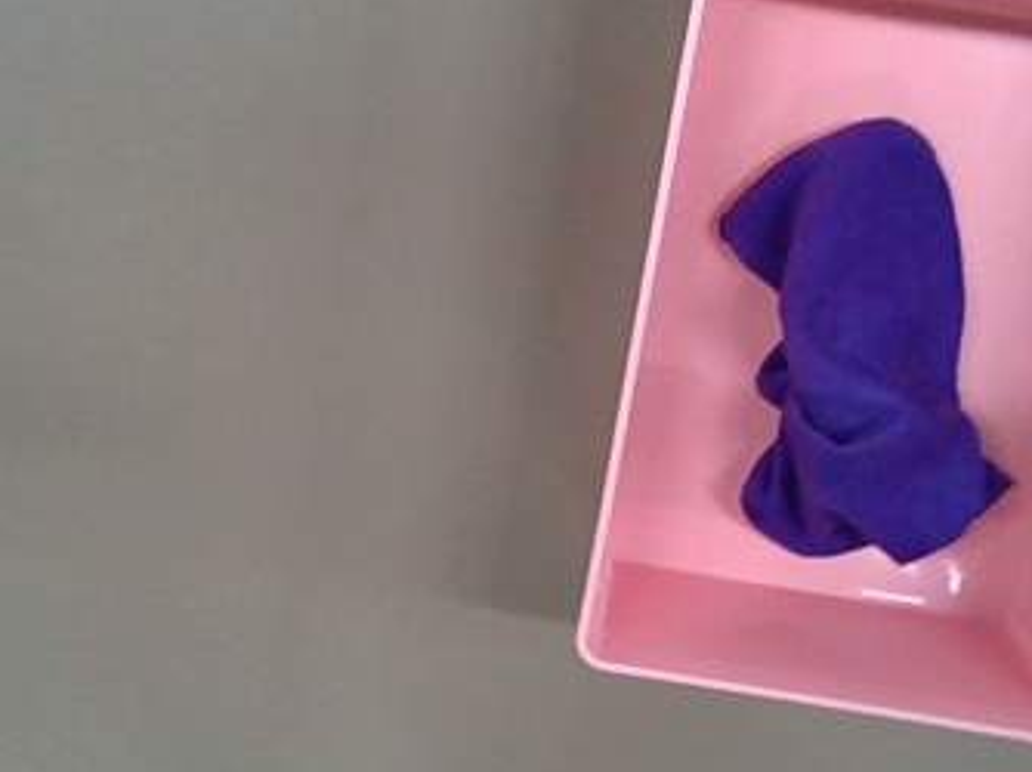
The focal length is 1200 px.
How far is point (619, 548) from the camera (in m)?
0.630
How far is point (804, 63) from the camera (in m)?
0.553
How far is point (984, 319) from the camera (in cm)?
58.1
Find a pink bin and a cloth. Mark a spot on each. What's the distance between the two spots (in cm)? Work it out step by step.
Pink bin: at (832, 680), depth ≈ 55.2 cm
Cloth: at (860, 341), depth ≈ 54.6 cm
Difference across the image ≈ 15.7 cm
Depth difference = 55.2 − 54.6 = 0.6 cm
Distance = √(difference across the image² + depth difference²) = √(15.7² + 0.6²) = 15.7 cm
